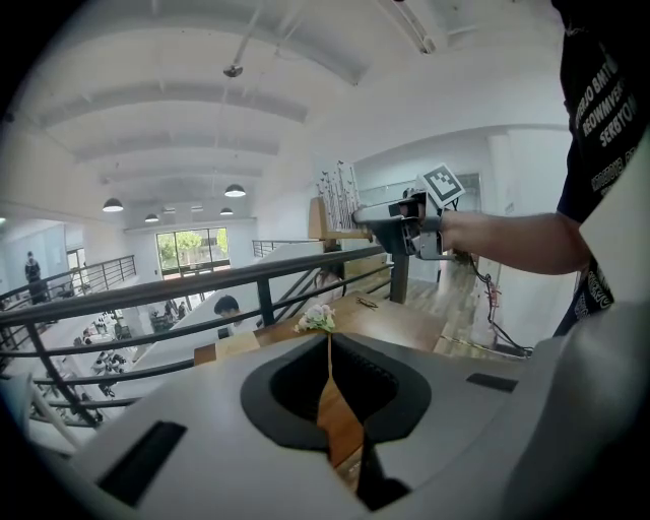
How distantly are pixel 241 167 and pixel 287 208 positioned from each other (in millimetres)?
2398

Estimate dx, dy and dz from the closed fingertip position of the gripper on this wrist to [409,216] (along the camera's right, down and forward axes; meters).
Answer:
(0.125, -0.121, 0.114)

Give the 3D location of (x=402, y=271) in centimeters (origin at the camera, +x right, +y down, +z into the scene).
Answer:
(91.8, 15.4, 174.6)

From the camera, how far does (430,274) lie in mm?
3139

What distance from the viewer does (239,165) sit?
160.71 inches

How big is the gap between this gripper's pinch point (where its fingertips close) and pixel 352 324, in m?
0.634

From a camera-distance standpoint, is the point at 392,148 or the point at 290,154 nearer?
the point at 392,148

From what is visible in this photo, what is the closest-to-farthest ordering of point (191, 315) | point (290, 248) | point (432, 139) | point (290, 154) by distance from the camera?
point (432, 139)
point (191, 315)
point (290, 248)
point (290, 154)

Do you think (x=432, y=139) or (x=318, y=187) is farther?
(x=432, y=139)

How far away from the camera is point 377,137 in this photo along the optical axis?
1.689m

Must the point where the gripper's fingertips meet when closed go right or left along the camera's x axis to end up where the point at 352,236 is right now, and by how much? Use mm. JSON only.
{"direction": "right", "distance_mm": 34}

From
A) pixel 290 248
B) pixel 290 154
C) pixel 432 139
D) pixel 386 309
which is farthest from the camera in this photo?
pixel 290 154

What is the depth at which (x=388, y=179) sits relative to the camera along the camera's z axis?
3330 millimetres

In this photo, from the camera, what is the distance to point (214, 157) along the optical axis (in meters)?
3.309

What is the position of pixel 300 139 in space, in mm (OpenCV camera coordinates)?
(-609, -2732, 2965)

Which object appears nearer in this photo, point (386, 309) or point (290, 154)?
point (386, 309)

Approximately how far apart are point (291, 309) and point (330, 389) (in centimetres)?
216.9

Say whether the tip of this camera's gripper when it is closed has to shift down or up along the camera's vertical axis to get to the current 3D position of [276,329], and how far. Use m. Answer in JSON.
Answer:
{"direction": "down", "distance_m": 0.274}

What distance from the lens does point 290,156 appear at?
337.6 centimetres

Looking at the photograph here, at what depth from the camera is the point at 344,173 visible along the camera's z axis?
0.247m

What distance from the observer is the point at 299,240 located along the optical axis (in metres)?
3.990

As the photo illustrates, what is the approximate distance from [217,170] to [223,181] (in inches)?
28.94

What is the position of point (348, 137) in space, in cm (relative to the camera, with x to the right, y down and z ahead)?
(34.6, -191.3, 203.5)

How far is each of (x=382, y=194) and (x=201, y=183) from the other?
594.2cm

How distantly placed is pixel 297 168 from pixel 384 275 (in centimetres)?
340.9

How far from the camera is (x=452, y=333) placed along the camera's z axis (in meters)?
1.395

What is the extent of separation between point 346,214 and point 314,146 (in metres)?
3.271
